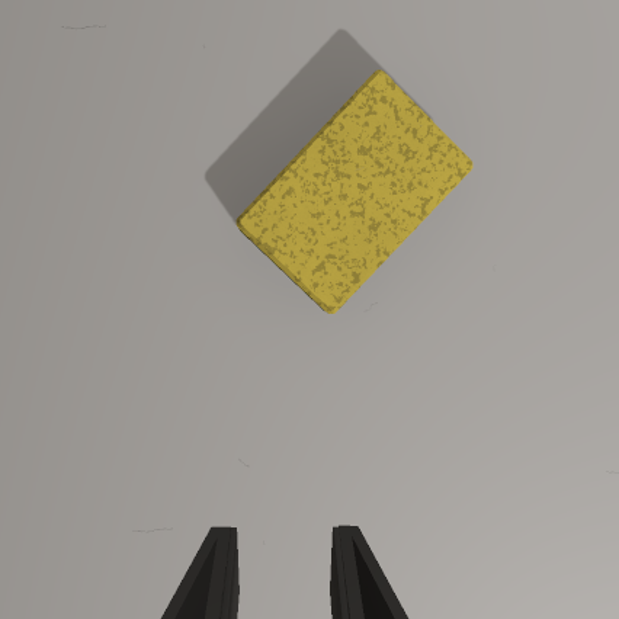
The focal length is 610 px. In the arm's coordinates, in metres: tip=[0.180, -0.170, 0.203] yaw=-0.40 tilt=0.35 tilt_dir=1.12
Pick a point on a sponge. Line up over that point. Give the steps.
Sponge: at (355, 192)
Going straight down, the gripper lands at: (279, 394)
Error right in the image ≈ 0.033 m
Error up in the image ≈ 0.096 m
Image right, in the arm's axes = (cos(yaw), sin(yaw)) = (cos(-0.40), sin(-0.40)) = (0.921, -0.389)
Image up, in the arm's axes = (-sin(yaw), cos(yaw)) = (0.389, 0.921)
Move = error right × image right + error up × image up = 0.033 × (0.921, -0.389) + 0.096 × (0.389, 0.921) = (0.068, 0.076) m
Target = tip + move = (0.180, -0.170) + (0.068, 0.076) = (0.248, -0.094) m
Length of the move = √(0.068² + 0.076²) = 0.102 m
Lined up before the move (within 0.02 m)? 0.102 ≥ 0.02, so no
